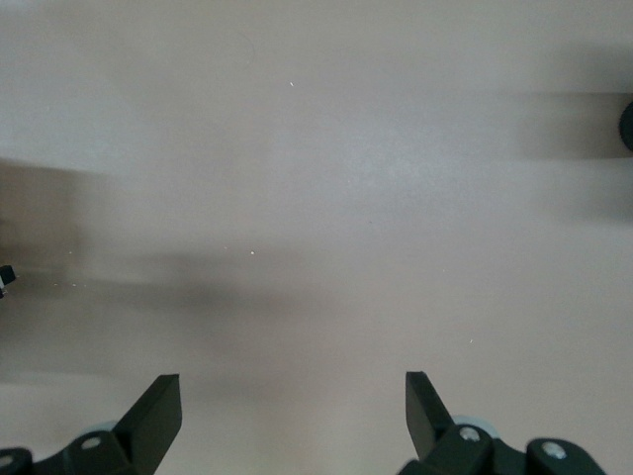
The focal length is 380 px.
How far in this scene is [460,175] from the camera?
0.601m

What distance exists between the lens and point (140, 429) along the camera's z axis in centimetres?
11.6

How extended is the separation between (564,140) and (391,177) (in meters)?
0.272

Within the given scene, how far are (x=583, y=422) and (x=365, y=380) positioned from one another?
373 mm

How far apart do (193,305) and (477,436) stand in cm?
60.2

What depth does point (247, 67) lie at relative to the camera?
595mm

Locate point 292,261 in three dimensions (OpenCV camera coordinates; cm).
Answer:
(-4.4, 3.7, 62.8)

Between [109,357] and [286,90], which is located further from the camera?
[109,357]

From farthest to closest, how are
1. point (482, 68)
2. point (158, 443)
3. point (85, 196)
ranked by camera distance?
point (85, 196) > point (482, 68) > point (158, 443)

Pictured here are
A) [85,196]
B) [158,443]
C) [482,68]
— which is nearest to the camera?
[158,443]

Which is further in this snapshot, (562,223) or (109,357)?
(109,357)

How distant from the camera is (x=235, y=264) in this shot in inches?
24.90

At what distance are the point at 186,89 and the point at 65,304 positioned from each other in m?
0.418

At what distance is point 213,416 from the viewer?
66.5 centimetres

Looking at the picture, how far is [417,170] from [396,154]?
0.042m

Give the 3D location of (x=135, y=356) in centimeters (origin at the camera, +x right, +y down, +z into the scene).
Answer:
(-31.7, 20.4, 65.9)

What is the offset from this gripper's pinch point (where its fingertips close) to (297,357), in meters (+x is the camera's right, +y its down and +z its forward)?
(-0.026, 0.141, 0.483)

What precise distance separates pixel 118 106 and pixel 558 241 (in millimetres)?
738

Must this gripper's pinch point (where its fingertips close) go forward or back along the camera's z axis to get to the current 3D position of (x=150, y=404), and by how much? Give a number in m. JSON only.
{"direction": "back", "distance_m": 0.038}

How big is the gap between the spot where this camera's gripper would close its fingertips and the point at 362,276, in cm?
46.9

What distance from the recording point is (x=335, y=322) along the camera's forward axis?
2.089 ft

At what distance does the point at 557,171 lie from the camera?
594 mm

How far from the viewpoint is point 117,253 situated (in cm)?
63.8

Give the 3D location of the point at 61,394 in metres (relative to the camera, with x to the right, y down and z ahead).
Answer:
(-0.456, 0.275, 0.672)

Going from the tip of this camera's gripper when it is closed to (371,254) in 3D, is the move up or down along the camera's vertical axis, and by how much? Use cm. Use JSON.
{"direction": "up", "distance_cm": 3.4}

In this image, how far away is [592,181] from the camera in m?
0.593

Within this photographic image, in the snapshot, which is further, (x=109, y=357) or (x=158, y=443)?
(x=109, y=357)
